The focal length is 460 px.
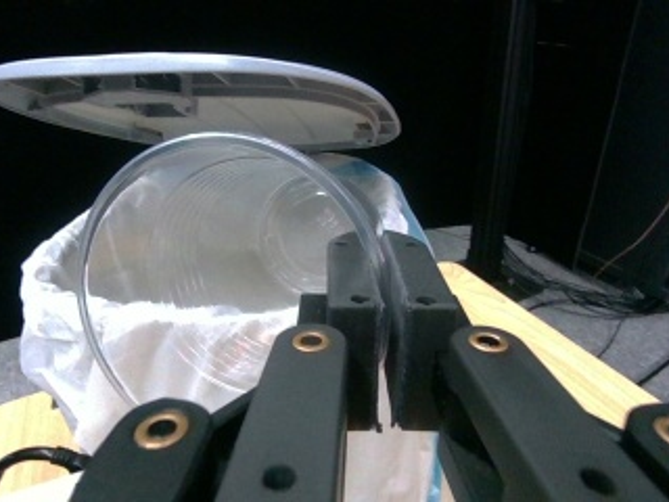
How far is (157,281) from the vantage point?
0.176 metres

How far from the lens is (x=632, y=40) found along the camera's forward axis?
1.187m

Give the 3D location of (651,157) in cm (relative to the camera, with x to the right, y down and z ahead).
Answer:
(86.1, -25.3, 123.9)

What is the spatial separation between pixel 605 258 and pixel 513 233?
310 mm

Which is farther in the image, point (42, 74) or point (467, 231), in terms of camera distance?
point (467, 231)

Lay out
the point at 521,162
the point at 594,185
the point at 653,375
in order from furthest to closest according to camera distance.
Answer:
1. the point at 521,162
2. the point at 594,185
3. the point at 653,375

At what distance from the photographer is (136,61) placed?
0.152 metres

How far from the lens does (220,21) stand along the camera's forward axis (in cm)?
109.0

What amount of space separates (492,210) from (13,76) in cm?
145.5

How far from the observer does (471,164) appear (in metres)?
1.629

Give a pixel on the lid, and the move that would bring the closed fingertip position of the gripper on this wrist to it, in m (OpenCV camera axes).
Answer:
(189, 95), offset (-0.063, -0.067, 0.062)

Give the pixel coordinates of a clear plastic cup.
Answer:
(201,239)

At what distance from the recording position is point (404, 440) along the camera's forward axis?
0.237 meters

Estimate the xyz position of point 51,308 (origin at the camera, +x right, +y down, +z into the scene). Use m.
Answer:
(-0.119, 0.024, 0.188)

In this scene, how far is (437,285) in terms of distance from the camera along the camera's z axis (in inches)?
3.37

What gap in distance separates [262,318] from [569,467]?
14.0 centimetres

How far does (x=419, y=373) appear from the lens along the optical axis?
0.081 metres

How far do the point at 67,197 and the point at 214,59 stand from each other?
3.874 ft

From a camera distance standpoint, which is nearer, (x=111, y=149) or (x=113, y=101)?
(x=113, y=101)
